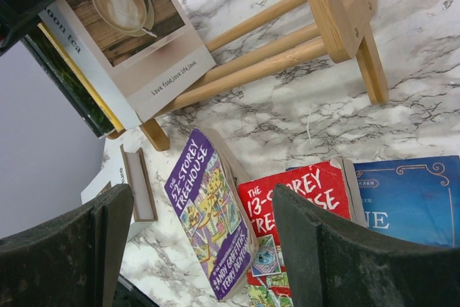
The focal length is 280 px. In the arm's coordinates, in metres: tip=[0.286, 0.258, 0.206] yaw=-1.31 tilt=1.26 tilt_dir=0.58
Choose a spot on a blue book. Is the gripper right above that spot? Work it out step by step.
Blue book: at (413, 188)
Spot straight below the gripper: (340, 205)
Offset right in the image ~ 0.069 m
Offset up in the image ~ 0.007 m
Image right, in the arm's axes = (cos(yaw), sin(yaw)) = (cos(-1.31), sin(-1.31)) = (0.258, -0.966)
Image up, in the arm's axes = (-sin(yaw), cos(yaw)) = (0.966, 0.258)
Move = offset right * image right + offset up * image up = 0.069 * (0.258, -0.966) + 0.007 * (0.966, 0.258) = (0.025, -0.065) m
Goal = tip + move = (0.286, 0.258) + (0.025, -0.065) = (0.311, 0.193) m
Distance to move = sqrt(0.025**2 + (-0.065)**2) = 0.070 m
Lined up (within 0.02 m)? 0.070 >= 0.02, so no
